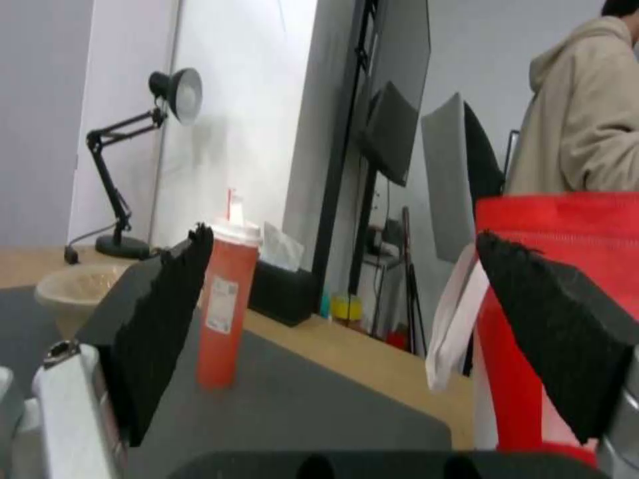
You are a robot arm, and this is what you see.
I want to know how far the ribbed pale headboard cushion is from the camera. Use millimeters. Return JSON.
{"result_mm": null}
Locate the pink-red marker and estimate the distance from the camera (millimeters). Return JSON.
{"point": null, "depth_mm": null}
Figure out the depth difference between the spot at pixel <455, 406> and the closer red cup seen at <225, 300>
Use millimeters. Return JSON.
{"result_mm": 191}
